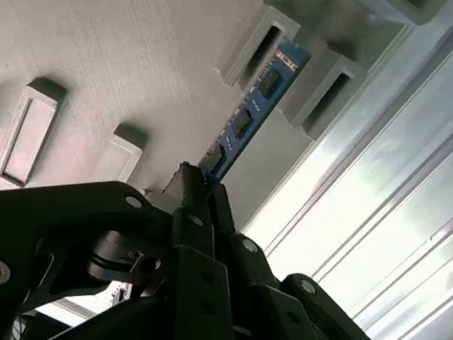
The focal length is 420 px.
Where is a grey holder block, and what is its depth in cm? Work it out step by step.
Location: (42, 97)
Edges: (12, 124), (46, 138)
Span in the image = sqrt((46 - 12)^2 + (138 - 124)^2) = 37 px
Actual span ≈ 1.7 cm
Depth = focal length * actual span / span in the image = 420 * 1.7 / 37 = 19.3 cm
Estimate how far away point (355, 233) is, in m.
0.243
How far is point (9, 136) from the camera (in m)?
0.210
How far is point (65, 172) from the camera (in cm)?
23.0
